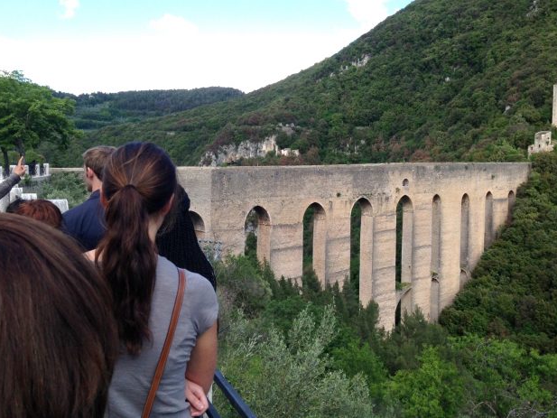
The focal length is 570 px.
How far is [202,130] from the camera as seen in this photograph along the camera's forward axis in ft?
195

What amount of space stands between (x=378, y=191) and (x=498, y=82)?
2788 cm

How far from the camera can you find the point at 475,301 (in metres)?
23.3

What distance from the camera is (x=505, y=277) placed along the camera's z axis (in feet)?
78.2

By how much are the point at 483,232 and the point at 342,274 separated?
391 inches

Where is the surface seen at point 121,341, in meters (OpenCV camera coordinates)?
(-0.44, 0.37, 1.59)

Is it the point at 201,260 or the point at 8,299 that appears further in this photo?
the point at 201,260

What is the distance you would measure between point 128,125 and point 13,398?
74.0m

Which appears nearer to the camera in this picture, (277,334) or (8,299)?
(8,299)

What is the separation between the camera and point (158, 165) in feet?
6.19

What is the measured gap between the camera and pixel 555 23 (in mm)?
46436

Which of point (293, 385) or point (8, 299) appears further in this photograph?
point (293, 385)

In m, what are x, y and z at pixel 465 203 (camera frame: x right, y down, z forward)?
(7.97, -0.23, 24.21)

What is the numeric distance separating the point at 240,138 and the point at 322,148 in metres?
6.89

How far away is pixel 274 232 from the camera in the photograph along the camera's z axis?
1678 cm

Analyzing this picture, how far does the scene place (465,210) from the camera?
24.4m

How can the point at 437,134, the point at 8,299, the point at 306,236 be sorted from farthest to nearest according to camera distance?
the point at 437,134 → the point at 306,236 → the point at 8,299

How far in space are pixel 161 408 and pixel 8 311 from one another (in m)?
0.82

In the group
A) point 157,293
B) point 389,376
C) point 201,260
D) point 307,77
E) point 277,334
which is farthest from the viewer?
point 307,77

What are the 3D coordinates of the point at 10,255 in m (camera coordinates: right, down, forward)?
(-0.51, 0.09, 1.07)

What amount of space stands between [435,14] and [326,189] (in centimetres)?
5381

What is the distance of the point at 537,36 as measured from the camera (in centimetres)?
4573

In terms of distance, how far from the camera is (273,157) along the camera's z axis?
44003 mm
